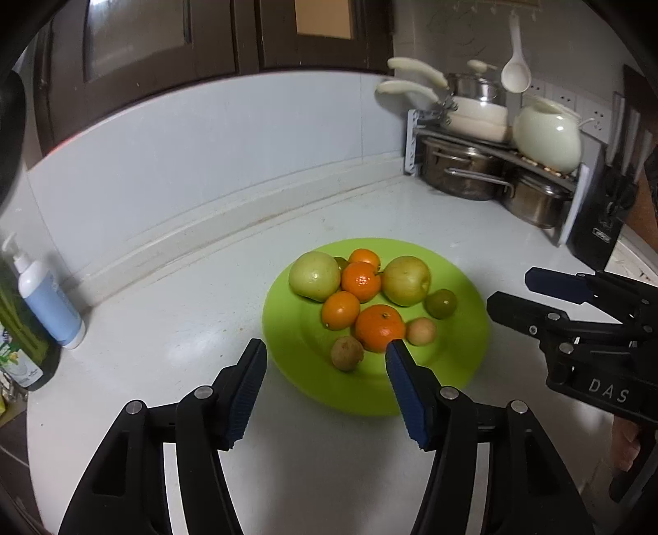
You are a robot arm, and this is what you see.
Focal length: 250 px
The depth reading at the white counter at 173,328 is 9.7 in.
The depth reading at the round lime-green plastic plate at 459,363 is 7.2 in.
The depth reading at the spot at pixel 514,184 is 15.3 in.
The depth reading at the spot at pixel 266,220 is 16.4 in.
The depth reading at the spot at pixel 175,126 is 10.1 in.
